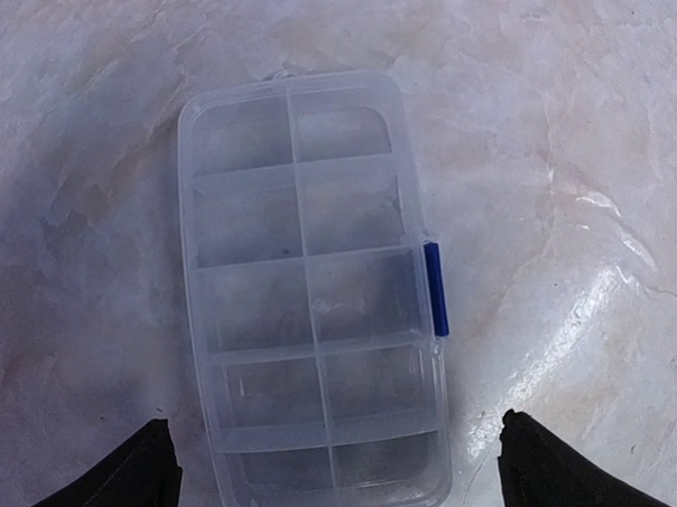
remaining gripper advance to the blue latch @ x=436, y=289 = 3.2 centimeters
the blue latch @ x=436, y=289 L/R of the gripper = right
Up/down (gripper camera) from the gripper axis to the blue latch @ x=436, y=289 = up
